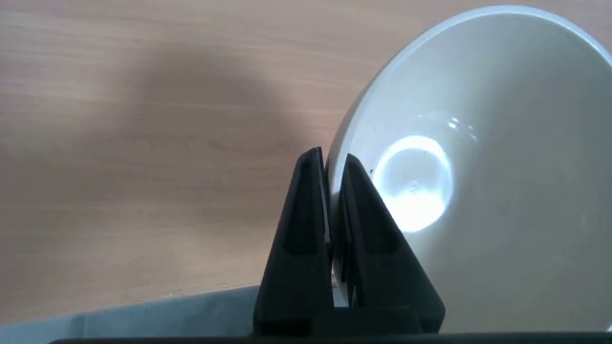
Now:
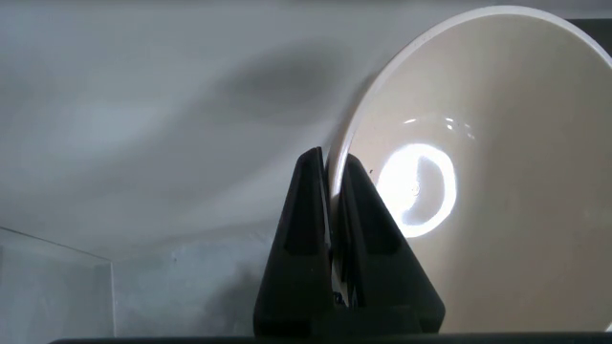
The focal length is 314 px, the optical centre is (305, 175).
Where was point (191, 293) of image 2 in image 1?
out of view
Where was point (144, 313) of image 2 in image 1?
out of view
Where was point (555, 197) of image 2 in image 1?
out of view
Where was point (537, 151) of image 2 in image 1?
out of view
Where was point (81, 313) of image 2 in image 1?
out of view
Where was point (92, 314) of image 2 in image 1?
out of view
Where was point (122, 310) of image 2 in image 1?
out of view
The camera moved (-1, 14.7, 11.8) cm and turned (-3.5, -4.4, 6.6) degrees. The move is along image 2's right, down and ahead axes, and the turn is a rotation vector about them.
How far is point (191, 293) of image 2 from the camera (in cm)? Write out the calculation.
In image 1: out of view, so can't triangulate
Depth by eye ≈ 72.7 cm
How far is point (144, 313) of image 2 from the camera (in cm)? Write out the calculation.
In image 1: out of view, so can't triangulate
Depth by eye ≈ 68.8 cm
